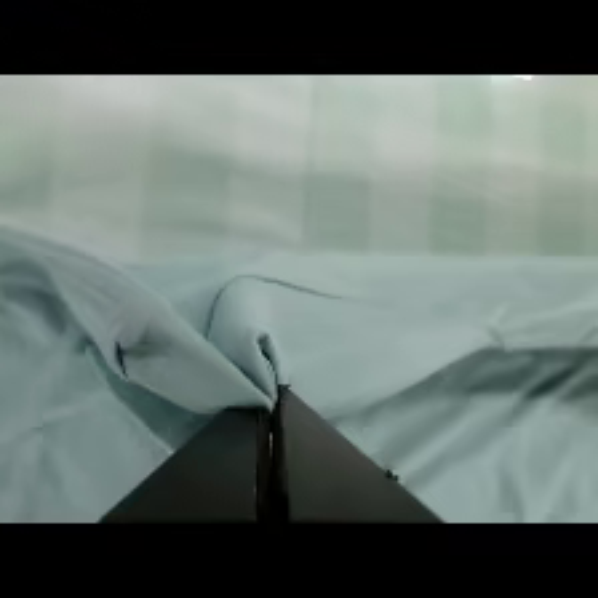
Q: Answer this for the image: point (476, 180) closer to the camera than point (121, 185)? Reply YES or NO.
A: NO.
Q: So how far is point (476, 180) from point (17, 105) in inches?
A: 9.7
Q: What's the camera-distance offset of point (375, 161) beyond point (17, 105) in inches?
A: 2.9
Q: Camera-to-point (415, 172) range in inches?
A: 13.9
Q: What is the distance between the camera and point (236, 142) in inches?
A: 12.2
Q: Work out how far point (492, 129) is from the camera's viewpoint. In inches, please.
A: 14.8
